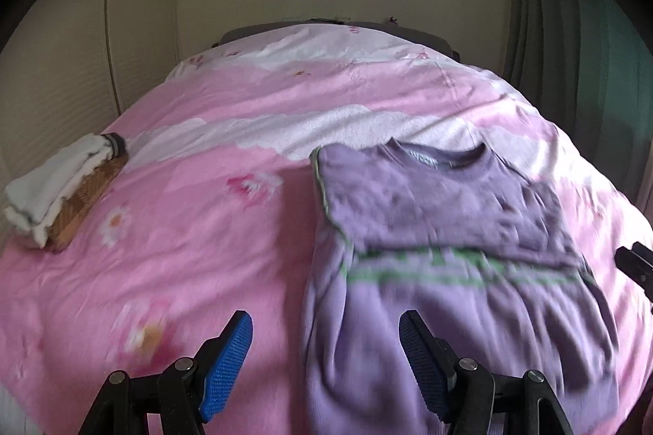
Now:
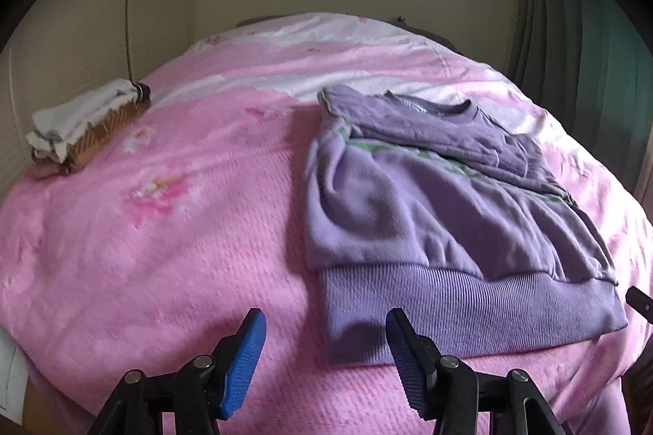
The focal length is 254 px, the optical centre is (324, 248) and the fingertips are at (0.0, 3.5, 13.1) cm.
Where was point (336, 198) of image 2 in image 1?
[339, 386]
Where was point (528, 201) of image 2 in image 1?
[544, 304]
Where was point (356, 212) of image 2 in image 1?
[359, 404]
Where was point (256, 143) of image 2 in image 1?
[241, 251]
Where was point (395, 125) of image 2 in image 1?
[405, 223]
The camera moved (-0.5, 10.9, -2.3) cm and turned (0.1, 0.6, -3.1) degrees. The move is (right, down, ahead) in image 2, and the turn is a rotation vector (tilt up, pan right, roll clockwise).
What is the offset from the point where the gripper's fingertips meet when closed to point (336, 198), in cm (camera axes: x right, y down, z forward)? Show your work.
In image 1: (339, 386)
Lens distortion: too large to triangulate
Depth by eye ≈ 15.0 cm
Right of the camera = (x − centre x) × depth ÷ focal length = (336 − 324) × 15.0 ÷ 254 = 0.7 cm
Down from the camera = (y − centre y) × depth ÷ focal length = (198 − 248) × 15.0 ÷ 254 = -3.0 cm
From the fingertips = (right, down, depth) − fingertips = (0.7, -3.0, 15.0) − (0.0, 3.5, 13.1) = (0.7, -6.5, 1.9) cm
If I closed now, would that point be between the fingertips? no
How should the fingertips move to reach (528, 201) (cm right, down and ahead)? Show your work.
In image 1: (544, 304)
Lens distortion: too large to triangulate
Depth by eye ≈ 18.3 cm
Right of the camera ≈ 19.9 cm
Down from the camera ≈ -4.6 cm
From the fingertips = (right, down, depth) − fingertips = (19.9, -4.6, 18.3) − (0.0, 3.5, 13.1) = (19.9, -8.1, 5.2) cm
If I closed now, would that point be between the fingertips? no
